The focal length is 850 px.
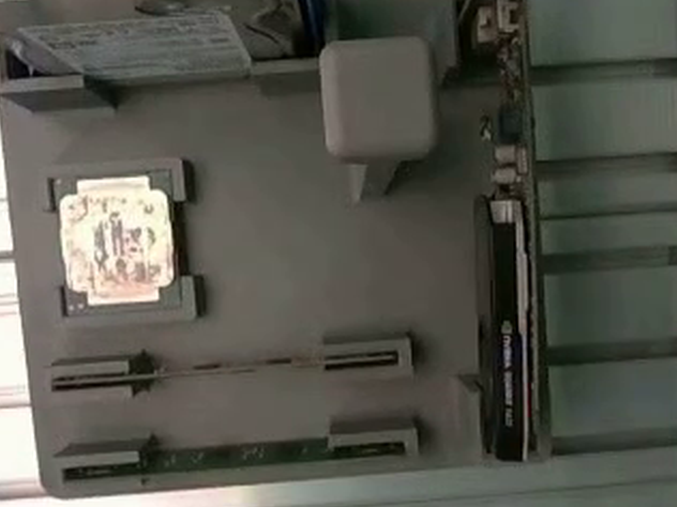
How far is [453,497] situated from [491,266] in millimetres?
129

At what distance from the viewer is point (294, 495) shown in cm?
35.9

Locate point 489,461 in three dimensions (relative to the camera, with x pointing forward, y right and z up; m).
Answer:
(0.321, 0.059, -0.081)

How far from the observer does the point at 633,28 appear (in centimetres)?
35.7

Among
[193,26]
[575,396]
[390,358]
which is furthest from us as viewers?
[575,396]

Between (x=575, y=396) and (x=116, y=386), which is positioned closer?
(x=116, y=386)

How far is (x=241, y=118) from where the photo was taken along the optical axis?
35.2cm

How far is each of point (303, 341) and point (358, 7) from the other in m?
0.14

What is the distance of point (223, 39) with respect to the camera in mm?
285

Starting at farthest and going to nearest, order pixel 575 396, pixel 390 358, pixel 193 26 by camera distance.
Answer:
pixel 575 396 → pixel 390 358 → pixel 193 26

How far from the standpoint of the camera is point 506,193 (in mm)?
289

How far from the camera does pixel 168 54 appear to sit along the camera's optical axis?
30.0 cm

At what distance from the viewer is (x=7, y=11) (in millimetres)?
242

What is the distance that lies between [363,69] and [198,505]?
0.22 m

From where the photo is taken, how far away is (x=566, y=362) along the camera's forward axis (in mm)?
357

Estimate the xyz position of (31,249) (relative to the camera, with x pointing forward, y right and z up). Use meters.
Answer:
(0.356, -0.126, 0.001)

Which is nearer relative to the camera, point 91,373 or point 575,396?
point 91,373

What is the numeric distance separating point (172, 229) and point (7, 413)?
0.363 ft

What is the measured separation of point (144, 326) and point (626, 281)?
0.20m

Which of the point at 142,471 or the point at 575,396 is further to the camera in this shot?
the point at 575,396

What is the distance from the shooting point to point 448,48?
347 millimetres

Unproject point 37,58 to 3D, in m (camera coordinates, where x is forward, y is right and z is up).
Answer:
(0.295, -0.101, 0.065)

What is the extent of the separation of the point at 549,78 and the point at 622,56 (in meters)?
0.03
